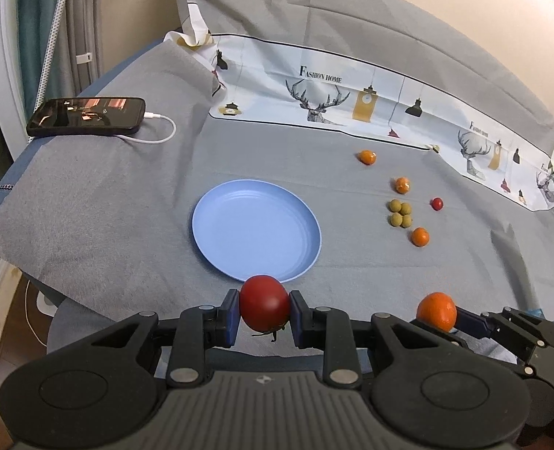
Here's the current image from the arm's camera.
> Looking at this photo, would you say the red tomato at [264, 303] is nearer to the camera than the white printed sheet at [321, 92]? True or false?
True.
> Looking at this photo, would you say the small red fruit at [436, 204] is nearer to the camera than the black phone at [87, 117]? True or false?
False.
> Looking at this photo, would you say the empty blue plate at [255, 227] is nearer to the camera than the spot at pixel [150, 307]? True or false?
False.
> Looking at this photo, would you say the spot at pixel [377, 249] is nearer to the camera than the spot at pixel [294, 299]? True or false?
False.
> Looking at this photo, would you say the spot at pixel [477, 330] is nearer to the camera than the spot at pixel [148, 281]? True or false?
True.
